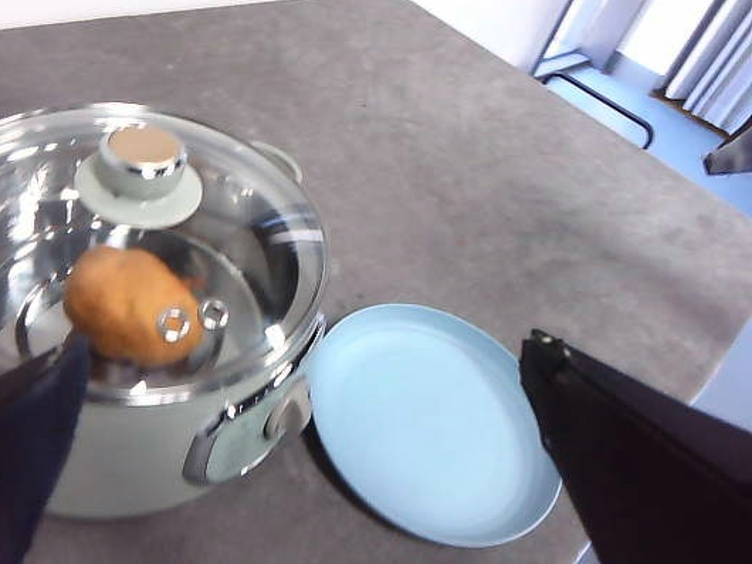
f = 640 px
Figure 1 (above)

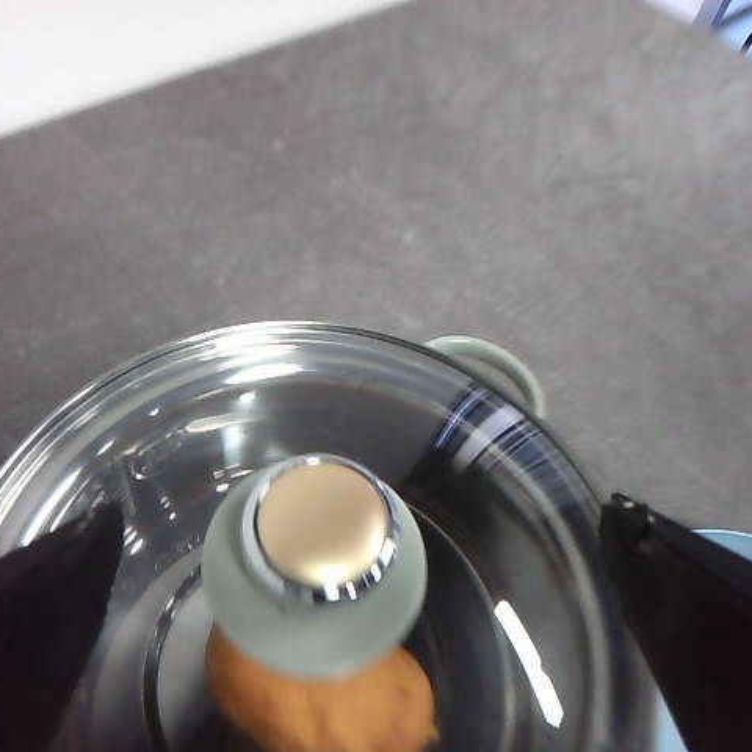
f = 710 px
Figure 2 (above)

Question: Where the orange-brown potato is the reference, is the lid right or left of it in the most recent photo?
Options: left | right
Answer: right

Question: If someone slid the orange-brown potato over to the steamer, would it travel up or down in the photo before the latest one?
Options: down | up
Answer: down

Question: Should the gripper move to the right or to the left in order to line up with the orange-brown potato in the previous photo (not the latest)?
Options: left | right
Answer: left

